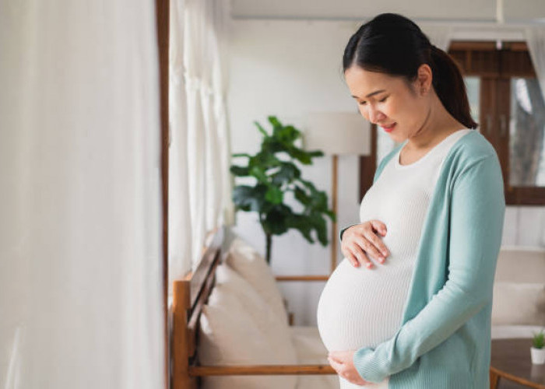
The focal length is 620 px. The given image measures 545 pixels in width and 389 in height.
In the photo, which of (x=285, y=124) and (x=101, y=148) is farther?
(x=285, y=124)

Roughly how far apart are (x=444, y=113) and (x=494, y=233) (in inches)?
12.3

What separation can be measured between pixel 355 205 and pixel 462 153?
4.11 metres

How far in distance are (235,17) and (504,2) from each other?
230 centimetres

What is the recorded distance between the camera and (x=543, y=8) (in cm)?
532

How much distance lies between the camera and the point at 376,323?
128 centimetres

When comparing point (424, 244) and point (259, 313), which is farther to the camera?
point (259, 313)

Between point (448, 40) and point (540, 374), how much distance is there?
331 centimetres

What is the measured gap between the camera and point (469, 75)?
5.38m

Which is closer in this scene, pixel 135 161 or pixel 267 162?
pixel 135 161

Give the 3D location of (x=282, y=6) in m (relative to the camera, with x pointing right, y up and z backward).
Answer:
(0.08, 1.57, -5.17)

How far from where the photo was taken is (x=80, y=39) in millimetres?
1006

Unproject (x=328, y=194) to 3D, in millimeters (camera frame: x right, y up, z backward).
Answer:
(475, 3, -5199)

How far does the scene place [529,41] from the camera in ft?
17.2

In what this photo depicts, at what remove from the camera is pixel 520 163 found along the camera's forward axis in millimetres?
5465

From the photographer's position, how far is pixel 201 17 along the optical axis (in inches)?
125

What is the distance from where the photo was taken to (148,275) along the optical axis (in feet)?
4.32

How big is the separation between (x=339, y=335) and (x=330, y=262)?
12.9ft

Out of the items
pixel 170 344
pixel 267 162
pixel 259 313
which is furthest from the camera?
pixel 267 162

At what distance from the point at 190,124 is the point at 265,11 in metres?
2.42

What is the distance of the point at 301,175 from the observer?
516 cm

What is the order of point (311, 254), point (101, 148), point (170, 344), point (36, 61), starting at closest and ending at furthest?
1. point (36, 61)
2. point (101, 148)
3. point (170, 344)
4. point (311, 254)

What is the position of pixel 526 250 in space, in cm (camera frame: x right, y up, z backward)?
(203, -45, -493)
